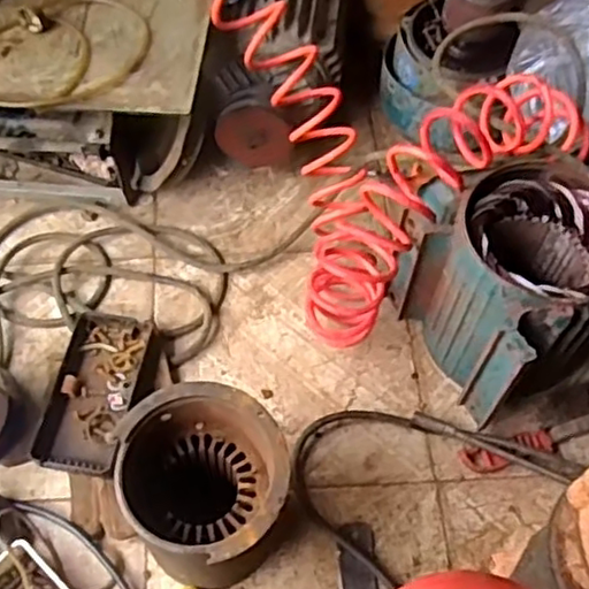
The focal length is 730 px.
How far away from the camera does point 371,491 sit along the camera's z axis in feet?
2.546

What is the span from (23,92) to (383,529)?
0.586m

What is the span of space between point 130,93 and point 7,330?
1.041ft

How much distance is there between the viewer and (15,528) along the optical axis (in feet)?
2.348

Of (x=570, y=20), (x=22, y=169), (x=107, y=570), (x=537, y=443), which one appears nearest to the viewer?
(x=107, y=570)

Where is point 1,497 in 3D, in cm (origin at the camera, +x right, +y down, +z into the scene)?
(-30.3, 21.0, 74.2)

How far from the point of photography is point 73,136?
2.840ft

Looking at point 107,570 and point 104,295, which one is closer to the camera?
point 107,570

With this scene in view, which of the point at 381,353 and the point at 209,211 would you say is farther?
the point at 209,211

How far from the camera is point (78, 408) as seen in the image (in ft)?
2.581

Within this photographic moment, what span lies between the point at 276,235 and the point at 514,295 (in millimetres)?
358

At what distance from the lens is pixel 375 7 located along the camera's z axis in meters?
1.063

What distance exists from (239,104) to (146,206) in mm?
191

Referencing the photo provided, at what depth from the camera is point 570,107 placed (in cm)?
77.9

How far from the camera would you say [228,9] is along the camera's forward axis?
87.8 cm

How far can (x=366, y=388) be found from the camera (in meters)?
0.838

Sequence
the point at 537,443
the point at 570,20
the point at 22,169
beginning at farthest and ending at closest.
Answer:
1. the point at 22,169
2. the point at 570,20
3. the point at 537,443

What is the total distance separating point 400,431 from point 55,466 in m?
0.371

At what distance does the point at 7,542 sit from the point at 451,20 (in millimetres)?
782

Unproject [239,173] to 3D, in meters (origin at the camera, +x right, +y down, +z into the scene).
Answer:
(-0.075, -0.165, 1.004)

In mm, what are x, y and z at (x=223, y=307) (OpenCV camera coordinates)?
(-86, 16, 888)

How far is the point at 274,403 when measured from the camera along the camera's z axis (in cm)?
82.4

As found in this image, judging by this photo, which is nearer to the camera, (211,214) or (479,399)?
(479,399)
